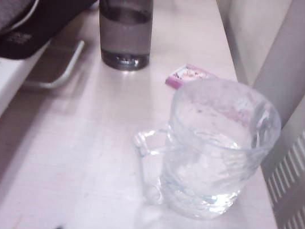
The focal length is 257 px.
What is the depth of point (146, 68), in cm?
37.8
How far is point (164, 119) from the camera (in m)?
0.309
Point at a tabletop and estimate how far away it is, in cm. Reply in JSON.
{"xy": [87, 170], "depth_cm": 24.4}
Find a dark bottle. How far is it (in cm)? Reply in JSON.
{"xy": [126, 33], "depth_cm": 33.3}
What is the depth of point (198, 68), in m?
0.388
